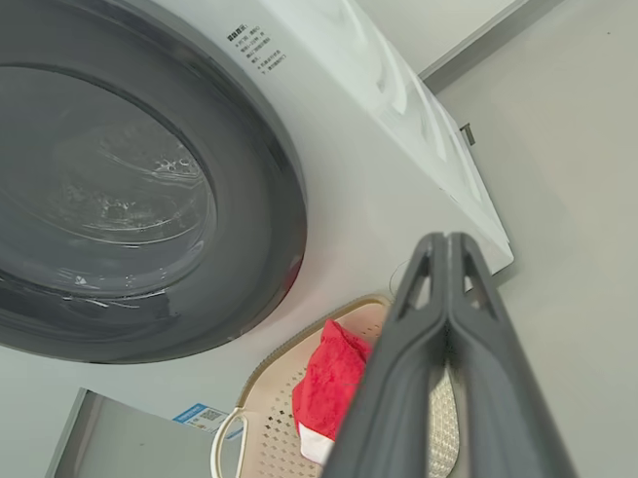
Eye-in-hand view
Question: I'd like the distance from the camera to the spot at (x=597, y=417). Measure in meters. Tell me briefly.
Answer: The distance from the camera to the spot at (x=597, y=417) is 0.437 m.

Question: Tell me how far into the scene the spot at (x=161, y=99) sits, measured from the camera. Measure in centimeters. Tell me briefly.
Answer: From the viewpoint of this photo, the spot at (x=161, y=99) is 49.2 cm away.

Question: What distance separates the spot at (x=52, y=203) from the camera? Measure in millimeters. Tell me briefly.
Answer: The estimated depth of the spot at (x=52, y=203) from the camera is 631 mm.

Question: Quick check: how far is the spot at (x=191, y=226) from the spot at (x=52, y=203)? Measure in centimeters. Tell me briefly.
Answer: The 3D distance between the spot at (x=191, y=226) and the spot at (x=52, y=203) comes to 16.0 cm.

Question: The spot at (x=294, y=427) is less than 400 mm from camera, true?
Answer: Nope.

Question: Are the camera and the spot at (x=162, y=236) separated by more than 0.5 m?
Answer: Yep.

